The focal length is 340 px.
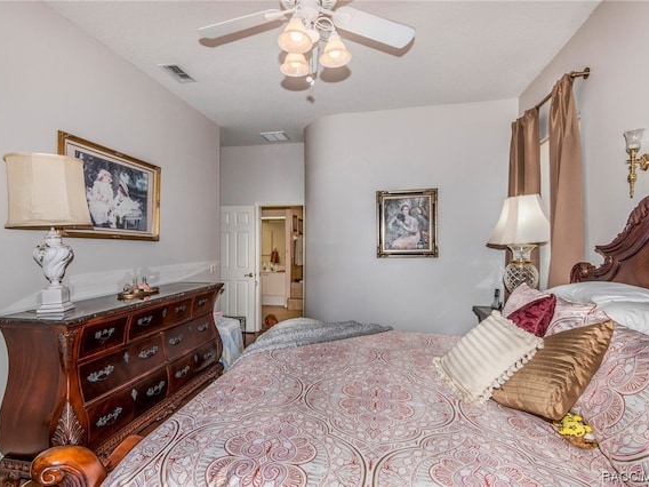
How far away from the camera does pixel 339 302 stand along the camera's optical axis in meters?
4.13

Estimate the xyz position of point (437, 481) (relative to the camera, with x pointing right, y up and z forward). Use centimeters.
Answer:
(29, -62, 88)

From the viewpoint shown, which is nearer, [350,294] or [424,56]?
[424,56]

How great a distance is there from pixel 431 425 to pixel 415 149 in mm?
3326

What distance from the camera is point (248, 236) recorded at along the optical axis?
5.24 m

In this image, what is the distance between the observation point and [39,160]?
1.68 metres

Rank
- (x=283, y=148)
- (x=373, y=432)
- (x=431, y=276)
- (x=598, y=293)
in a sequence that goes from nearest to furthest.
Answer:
1. (x=373, y=432)
2. (x=598, y=293)
3. (x=431, y=276)
4. (x=283, y=148)

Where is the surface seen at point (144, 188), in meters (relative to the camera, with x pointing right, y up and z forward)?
(-1.66, 0.51, 3.04)

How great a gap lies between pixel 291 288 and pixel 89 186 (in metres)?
6.11

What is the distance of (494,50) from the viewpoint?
274cm

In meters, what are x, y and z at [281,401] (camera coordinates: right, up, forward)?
(-0.17, -0.62, 1.31)

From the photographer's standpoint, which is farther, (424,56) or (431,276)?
(431,276)

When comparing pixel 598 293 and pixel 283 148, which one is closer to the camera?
pixel 598 293

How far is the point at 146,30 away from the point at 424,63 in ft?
7.23

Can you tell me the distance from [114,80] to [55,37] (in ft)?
1.67

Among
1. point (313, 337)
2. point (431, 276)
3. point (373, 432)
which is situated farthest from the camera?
point (431, 276)

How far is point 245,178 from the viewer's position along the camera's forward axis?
5309 mm

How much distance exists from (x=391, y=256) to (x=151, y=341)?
103 inches

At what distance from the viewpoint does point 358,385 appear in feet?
4.80

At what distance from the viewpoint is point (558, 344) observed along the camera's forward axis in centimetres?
127

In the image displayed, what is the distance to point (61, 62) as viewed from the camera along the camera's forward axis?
2.22 m

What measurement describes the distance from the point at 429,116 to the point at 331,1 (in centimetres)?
249

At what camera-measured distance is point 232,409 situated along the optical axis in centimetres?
124
